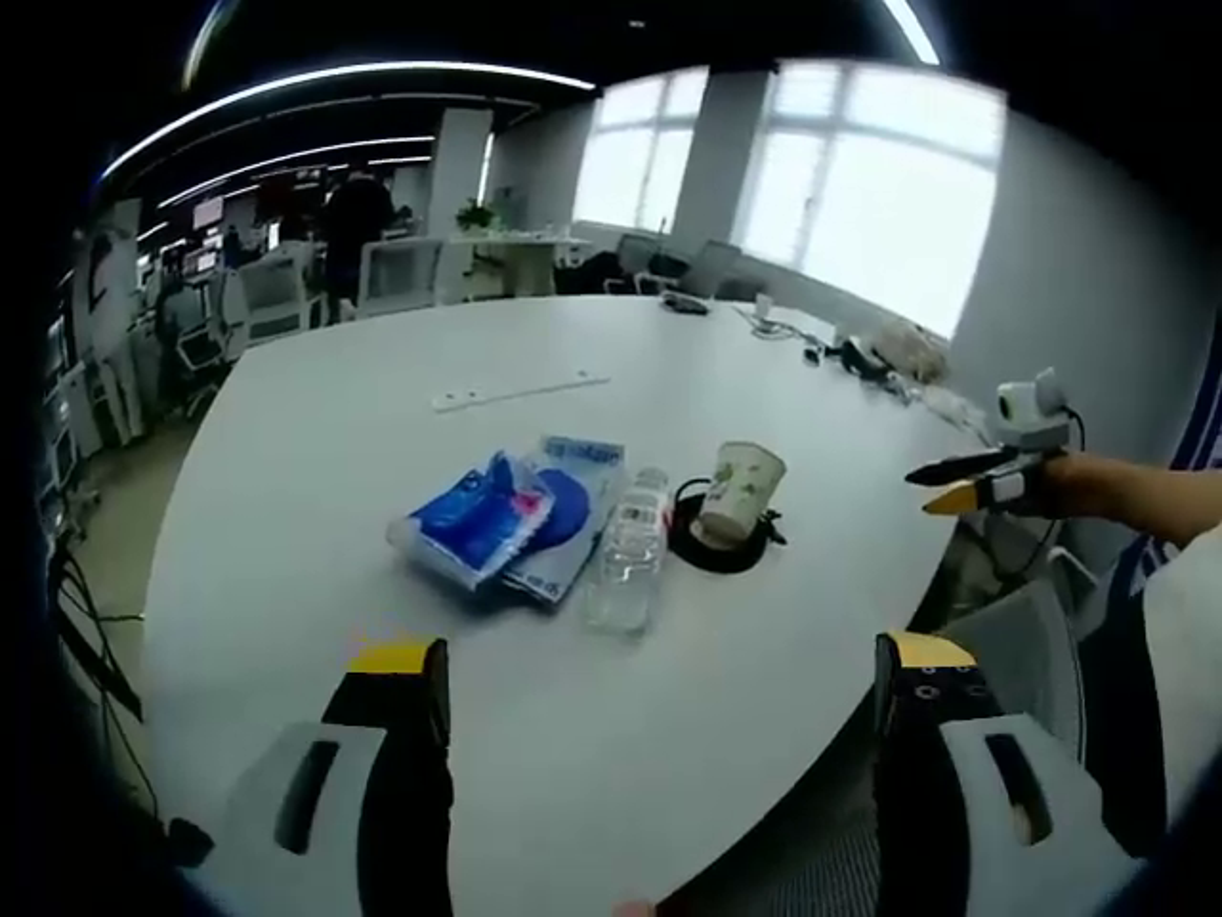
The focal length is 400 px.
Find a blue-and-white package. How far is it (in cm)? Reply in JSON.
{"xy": [468, 530], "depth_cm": 28.7}
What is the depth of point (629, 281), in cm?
255.2
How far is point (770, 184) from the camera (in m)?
2.229
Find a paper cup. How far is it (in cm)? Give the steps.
Location: (749, 472)
Edges: (712, 535), (760, 445)
Apparent span = √((760 - 712)² + (535 - 445)²) = 102 px
Physical span ≈ 9.8 cm
Distance from the camera = focal length · physical span / apparent span = 400 · 9.8 / 102 = 38.4 cm
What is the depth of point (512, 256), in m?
3.633
